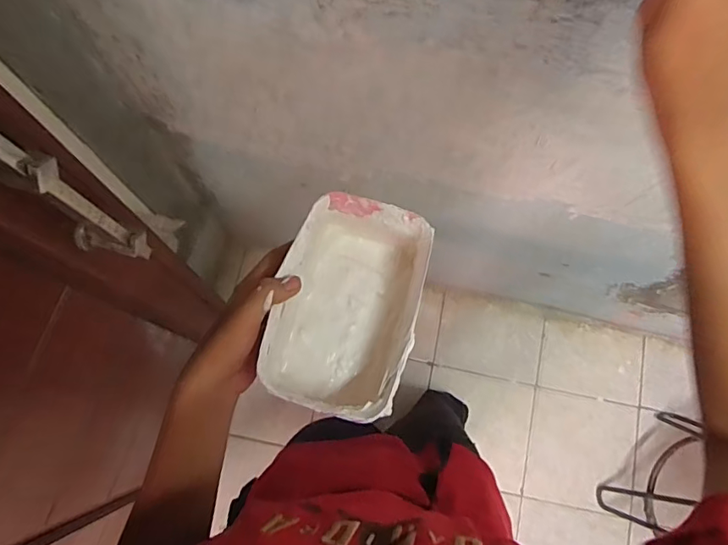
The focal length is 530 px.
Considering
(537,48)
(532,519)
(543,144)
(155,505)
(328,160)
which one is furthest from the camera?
(532,519)

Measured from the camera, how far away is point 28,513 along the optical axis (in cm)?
76.6

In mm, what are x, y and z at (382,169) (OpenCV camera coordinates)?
(31, -174, 898)

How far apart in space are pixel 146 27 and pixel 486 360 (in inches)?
46.18

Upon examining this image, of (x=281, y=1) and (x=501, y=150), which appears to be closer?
(x=281, y=1)

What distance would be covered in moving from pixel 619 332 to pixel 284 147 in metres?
1.106

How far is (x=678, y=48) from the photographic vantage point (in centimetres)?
32.0

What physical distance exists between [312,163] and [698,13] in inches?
27.24

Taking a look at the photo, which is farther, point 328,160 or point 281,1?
point 328,160

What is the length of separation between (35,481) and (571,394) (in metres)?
1.258

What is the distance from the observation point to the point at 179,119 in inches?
34.88

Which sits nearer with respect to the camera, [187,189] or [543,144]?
[543,144]

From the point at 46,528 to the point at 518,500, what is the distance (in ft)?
3.683

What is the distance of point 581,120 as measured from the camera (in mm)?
647

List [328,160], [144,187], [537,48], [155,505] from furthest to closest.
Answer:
1. [144,187]
2. [328,160]
3. [537,48]
4. [155,505]

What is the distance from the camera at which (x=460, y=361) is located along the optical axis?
149.5cm

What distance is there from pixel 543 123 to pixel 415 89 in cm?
16.7

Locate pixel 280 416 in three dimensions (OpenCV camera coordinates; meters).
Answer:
(-0.216, 0.374, 1.376)

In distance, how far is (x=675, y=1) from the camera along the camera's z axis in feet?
1.008

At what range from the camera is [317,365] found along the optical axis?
484mm

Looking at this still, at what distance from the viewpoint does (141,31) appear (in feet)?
2.237

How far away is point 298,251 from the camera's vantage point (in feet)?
1.509

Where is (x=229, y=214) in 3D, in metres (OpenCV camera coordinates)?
(-0.322, -0.139, 1.274)
